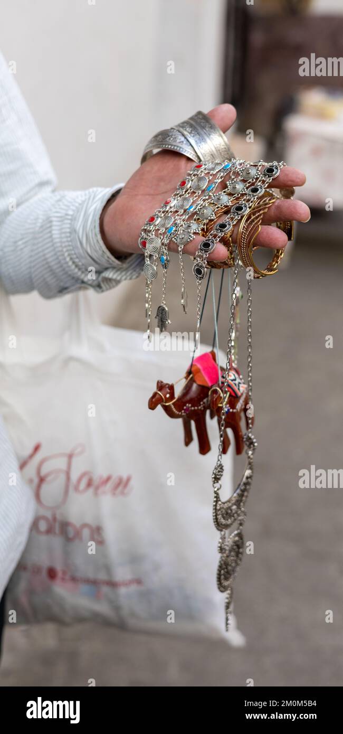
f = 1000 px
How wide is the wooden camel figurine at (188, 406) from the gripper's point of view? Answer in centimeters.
The width across the wooden camel figurine at (188, 406) works out to 7 cm.
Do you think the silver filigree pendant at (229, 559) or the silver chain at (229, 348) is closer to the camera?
Between the silver filigree pendant at (229, 559) and the silver chain at (229, 348), the one more in the foreground is the silver chain.
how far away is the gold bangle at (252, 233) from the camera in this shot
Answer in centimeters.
The depth of the gold bangle at (252, 233) is 74 cm.
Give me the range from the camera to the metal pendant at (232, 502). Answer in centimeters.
The distance between the lens and the metal pendant at (232, 502) is 90 cm.
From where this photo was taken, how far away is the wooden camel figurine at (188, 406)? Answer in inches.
The wooden camel figurine at (188, 406) lies at roughly 34 in from the camera.
